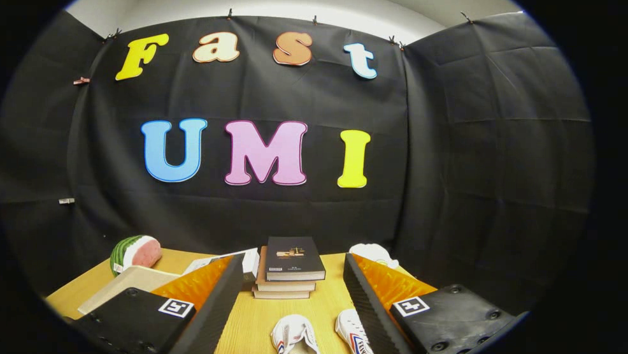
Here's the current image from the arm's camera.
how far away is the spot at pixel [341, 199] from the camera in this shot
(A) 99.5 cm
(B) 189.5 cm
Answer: (A) 99.5 cm
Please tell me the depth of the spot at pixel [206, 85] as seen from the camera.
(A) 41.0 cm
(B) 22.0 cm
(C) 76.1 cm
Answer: (C) 76.1 cm
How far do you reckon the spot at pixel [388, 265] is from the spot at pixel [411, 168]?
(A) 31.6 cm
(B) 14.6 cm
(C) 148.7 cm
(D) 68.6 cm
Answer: (D) 68.6 cm
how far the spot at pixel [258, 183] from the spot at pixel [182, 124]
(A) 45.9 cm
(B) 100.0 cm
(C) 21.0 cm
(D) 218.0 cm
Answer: (A) 45.9 cm
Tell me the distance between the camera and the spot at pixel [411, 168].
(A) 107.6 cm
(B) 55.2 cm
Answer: (A) 107.6 cm
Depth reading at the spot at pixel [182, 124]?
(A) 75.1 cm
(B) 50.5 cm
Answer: (A) 75.1 cm
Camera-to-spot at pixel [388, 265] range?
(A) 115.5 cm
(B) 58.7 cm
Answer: (B) 58.7 cm
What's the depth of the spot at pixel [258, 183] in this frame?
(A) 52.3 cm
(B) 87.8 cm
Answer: (B) 87.8 cm
